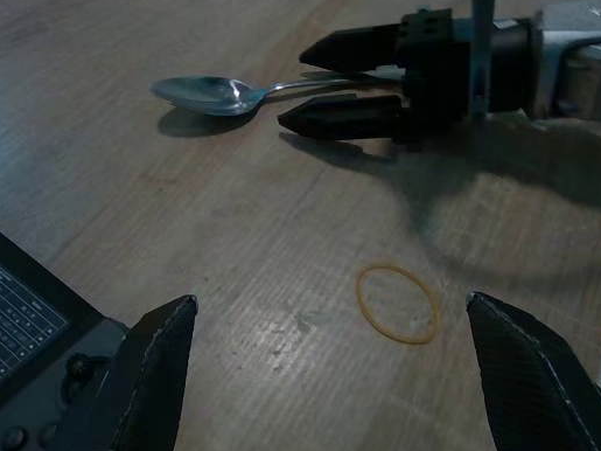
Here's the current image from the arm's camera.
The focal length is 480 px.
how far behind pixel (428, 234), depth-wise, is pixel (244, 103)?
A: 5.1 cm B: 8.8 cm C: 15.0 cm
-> A: 5.1 cm
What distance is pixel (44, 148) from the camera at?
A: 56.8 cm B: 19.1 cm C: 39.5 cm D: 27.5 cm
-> D: 27.5 cm
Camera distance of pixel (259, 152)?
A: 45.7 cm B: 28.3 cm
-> B: 28.3 cm
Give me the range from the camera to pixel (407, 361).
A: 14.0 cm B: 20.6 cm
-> B: 20.6 cm
